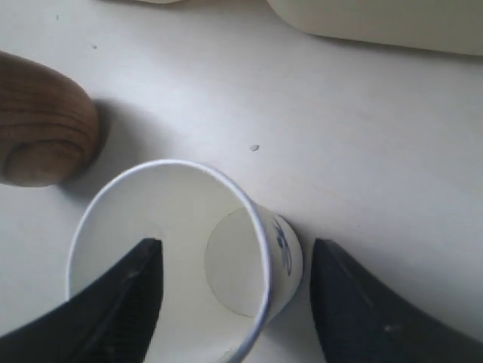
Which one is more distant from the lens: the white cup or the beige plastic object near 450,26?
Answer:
The white cup.
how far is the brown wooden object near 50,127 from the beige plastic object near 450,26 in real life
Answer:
About 19.6 cm.
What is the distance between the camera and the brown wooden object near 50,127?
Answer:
About 20.4 cm.
